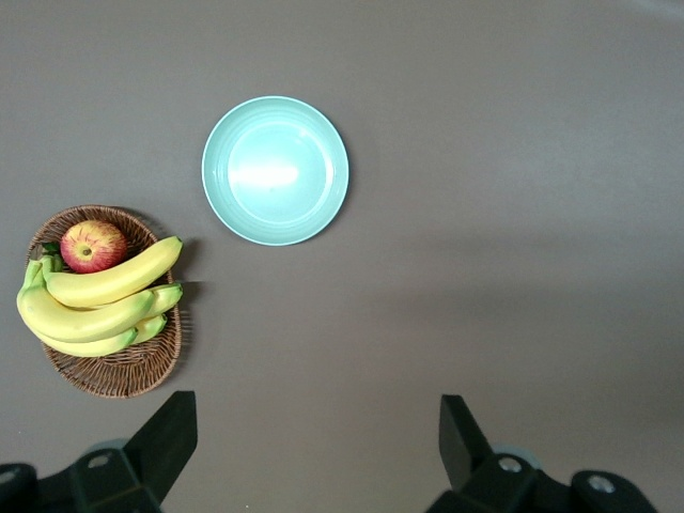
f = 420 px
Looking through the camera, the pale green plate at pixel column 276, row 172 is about 57.5 centimeters away.
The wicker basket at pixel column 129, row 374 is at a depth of 61.3 centimeters.
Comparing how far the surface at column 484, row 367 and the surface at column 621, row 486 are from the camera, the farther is the surface at column 484, row 367.
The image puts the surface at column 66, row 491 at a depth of 9.8 centimeters.
